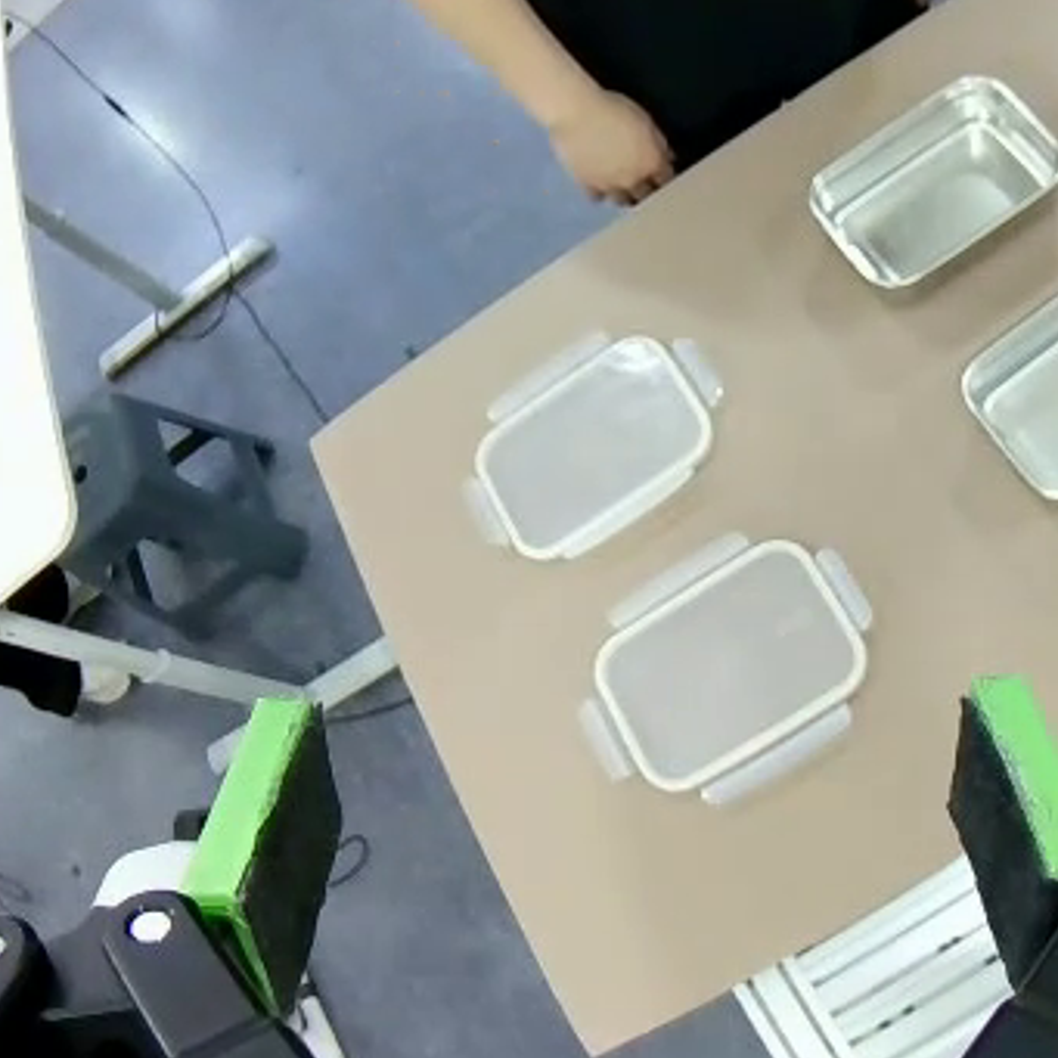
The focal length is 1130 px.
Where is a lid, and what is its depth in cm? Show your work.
Pixel: (743, 650)
Endpoints: (616, 724), (850, 578)
Span in the image = √((850 - 616)² + (724 - 578)²) = 276 px
Physical span ≈ 20.6 cm
Depth = focal length × physical span / span in the image = 1130 × 20.6 / 276 = 84.3 cm
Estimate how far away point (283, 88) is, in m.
2.561
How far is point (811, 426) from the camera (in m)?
0.856
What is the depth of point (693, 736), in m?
0.801
